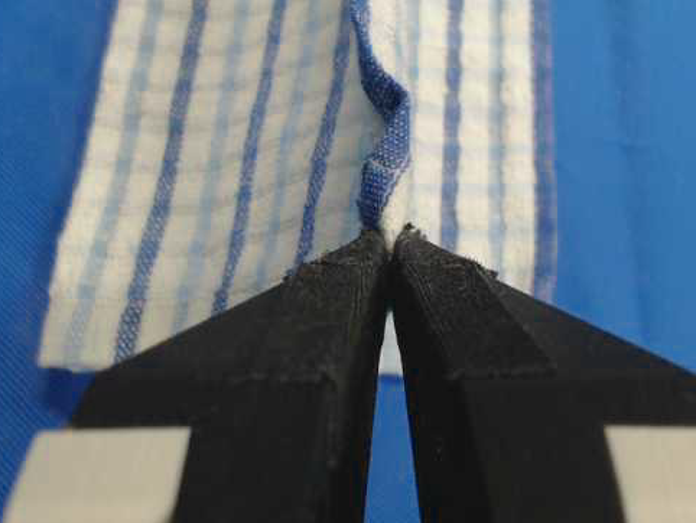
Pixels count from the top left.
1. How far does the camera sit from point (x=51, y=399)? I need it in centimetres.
Somewhere near 24.2 centimetres.
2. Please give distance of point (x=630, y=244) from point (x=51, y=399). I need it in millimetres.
173 millimetres or so.
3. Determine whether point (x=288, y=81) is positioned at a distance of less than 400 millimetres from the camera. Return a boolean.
true
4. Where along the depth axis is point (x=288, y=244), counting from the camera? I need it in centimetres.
That's 25.3 centimetres.
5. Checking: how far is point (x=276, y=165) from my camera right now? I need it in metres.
The depth is 0.264 metres.
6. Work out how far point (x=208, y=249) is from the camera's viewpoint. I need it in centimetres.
It's 25.8 centimetres away.
